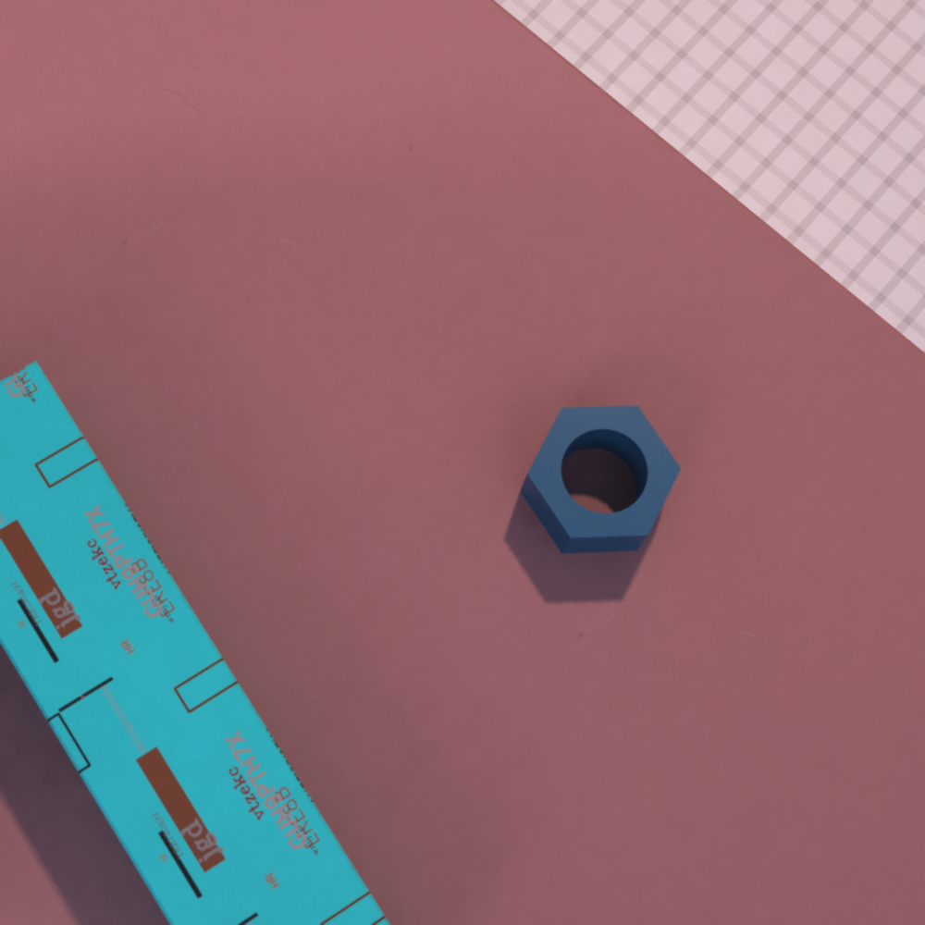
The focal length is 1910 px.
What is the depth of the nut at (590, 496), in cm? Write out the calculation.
Real size ~ 4.7 cm
Edges: (563, 552), (637, 405)
Apparent size = sqrt((637 - 563)**2 + (552 - 405)**2) = 165 px
Distance = focal length * real size / apparent size = 1910 * 4.7 / 165 = 54.4 cm
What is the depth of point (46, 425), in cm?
52.2
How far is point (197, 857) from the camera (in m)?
0.495
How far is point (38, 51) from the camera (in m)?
0.588
